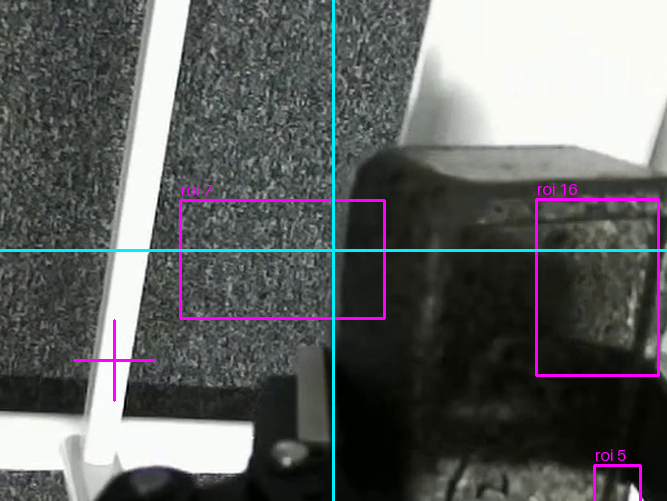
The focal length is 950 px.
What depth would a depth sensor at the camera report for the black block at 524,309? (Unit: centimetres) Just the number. 14.6
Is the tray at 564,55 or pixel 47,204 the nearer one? tray at 564,55
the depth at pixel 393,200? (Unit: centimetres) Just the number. 14.2
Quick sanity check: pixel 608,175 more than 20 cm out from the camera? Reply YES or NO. NO
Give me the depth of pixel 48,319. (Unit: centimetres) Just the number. 89.1
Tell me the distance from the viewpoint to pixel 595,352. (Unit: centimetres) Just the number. 15.2
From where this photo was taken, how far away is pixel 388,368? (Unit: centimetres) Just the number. 14.6
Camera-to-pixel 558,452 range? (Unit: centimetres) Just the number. 15.4
